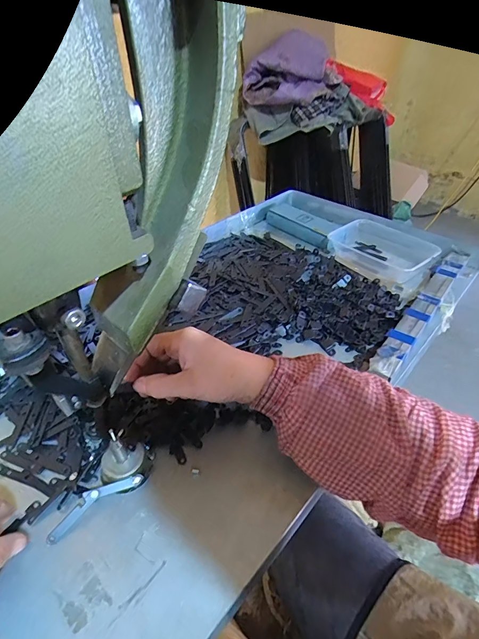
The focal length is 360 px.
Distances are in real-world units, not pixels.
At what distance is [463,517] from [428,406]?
3.58 inches

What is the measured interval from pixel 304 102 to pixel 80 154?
132.9 cm

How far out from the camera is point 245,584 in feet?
0.92

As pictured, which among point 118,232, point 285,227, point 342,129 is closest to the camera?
point 118,232

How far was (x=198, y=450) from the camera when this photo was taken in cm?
36.5

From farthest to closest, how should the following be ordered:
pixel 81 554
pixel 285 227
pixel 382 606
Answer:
pixel 285 227 → pixel 382 606 → pixel 81 554

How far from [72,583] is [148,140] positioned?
330mm

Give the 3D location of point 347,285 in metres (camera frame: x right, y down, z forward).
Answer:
(0.167, -0.053, 0.558)

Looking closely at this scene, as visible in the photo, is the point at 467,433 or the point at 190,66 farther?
the point at 467,433

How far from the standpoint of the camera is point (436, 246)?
61.9cm

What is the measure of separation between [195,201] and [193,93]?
0.195ft

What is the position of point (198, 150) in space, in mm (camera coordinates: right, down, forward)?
(-25, -101, 216)

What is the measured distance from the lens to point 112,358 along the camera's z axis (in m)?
0.27

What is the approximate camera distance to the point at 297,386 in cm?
31.8

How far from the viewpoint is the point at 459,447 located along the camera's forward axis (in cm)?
30.4

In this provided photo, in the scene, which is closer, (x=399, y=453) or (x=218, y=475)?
(x=399, y=453)

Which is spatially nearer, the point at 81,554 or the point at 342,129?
the point at 81,554

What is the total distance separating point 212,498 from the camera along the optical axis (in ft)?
1.08

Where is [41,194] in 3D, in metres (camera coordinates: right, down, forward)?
(-0.086, -0.054, 0.156)

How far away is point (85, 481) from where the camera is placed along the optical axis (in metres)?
0.34

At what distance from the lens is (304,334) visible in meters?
0.48

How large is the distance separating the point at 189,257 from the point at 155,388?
14.8 centimetres

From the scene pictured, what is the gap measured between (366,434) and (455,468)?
0.07m
